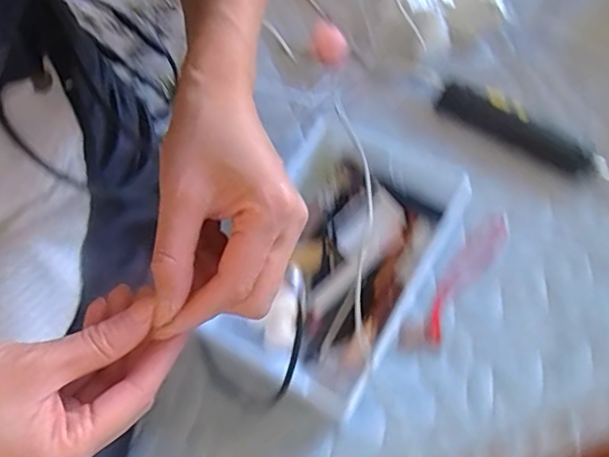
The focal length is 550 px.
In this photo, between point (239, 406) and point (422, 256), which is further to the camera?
point (422, 256)

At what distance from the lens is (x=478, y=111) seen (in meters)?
0.548

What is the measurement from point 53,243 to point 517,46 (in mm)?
507

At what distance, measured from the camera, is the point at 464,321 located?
0.478m

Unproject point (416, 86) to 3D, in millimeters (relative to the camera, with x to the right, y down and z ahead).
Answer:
(118, -150, 580)

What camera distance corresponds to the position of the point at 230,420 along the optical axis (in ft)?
1.453

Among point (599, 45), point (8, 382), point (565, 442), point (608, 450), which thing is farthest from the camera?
point (608, 450)

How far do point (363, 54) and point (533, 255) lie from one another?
278 millimetres

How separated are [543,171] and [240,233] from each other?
386 mm

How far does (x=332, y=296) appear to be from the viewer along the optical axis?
483mm

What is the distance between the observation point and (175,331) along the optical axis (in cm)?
25.8

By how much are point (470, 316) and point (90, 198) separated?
1.062 feet

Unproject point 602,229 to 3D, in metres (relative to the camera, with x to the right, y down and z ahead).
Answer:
(0.275, 0.001, 0.508)

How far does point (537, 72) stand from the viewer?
59.1 centimetres

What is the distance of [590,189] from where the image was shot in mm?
521

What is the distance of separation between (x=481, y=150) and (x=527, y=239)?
100 mm

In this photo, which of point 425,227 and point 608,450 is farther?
point 608,450

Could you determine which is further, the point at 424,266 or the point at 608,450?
the point at 608,450

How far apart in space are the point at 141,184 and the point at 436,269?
26.3 cm

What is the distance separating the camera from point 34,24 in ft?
1.142

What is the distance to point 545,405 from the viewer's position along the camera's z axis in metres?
0.446

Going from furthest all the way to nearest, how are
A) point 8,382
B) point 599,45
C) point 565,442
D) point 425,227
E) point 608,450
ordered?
1. point 608,450
2. point 599,45
3. point 425,227
4. point 565,442
5. point 8,382

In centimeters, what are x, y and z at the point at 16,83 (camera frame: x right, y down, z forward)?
(-17.9, -9.1, 34.4)
